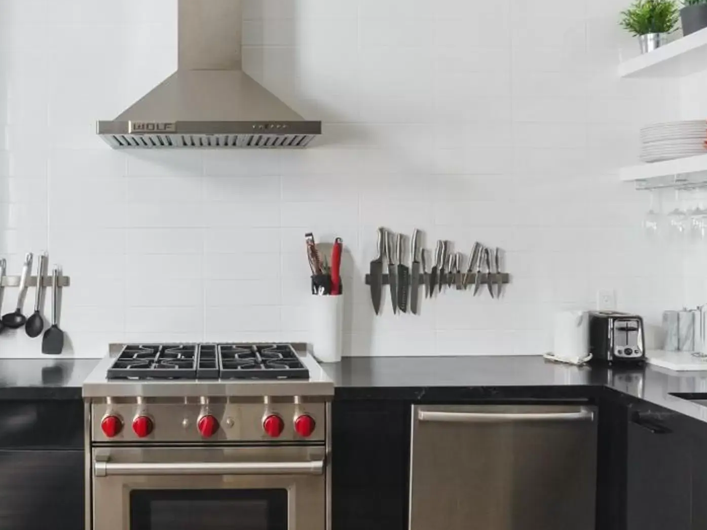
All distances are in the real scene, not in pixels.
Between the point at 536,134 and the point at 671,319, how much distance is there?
839mm

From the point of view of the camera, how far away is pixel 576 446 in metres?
2.73

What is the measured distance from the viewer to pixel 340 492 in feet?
8.64

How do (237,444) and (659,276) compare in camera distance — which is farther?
(659,276)

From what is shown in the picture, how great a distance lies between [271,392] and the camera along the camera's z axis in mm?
2562

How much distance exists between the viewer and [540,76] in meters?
3.36

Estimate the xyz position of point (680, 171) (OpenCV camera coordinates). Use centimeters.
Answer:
(103, -31, 293)

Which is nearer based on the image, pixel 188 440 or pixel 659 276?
pixel 188 440

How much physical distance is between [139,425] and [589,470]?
1.37 meters

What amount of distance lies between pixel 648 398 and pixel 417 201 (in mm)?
1129

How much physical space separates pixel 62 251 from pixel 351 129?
3.88 feet

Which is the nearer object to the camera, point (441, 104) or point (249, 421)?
point (249, 421)

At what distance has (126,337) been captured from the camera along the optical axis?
3106 mm

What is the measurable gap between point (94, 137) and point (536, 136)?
1671 millimetres

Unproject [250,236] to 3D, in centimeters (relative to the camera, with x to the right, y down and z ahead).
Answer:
(-39, -11, 317)

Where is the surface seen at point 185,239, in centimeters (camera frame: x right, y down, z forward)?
(-64, -9, 313)

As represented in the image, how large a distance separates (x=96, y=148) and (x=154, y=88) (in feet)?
1.24

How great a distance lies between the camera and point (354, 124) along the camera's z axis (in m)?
3.23

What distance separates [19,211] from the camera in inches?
119

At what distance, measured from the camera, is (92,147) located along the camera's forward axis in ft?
10.0

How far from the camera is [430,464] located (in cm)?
266
